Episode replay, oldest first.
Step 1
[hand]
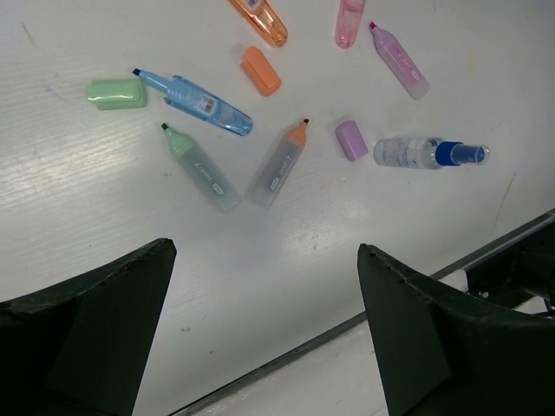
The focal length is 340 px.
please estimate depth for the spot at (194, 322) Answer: about 0.354 m
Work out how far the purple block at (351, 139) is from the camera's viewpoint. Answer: about 0.365 m
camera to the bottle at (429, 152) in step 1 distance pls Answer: about 0.319 m
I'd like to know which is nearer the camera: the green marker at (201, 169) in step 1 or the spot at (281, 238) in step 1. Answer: the green marker at (201, 169) in step 1
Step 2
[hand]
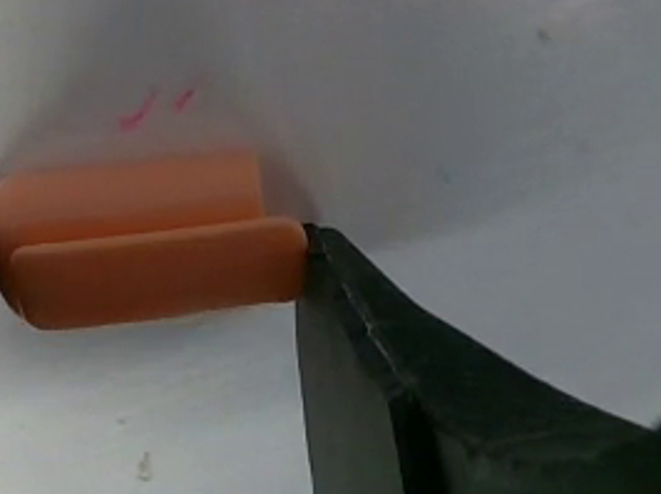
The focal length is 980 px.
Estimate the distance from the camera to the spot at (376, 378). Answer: about 0.091 m
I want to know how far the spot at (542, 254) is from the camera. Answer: about 0.162 m
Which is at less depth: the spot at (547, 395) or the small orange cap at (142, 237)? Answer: the spot at (547, 395)
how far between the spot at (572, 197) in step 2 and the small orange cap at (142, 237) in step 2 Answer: about 0.068 m
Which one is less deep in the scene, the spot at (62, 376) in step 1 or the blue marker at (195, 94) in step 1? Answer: the spot at (62, 376) in step 1
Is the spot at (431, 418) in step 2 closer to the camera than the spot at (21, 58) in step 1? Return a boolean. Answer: true
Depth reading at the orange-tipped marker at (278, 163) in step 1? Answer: about 0.347 m
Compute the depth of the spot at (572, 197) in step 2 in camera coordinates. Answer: about 0.157 m
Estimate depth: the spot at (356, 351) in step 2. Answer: about 0.096 m
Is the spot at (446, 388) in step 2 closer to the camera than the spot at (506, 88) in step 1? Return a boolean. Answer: true
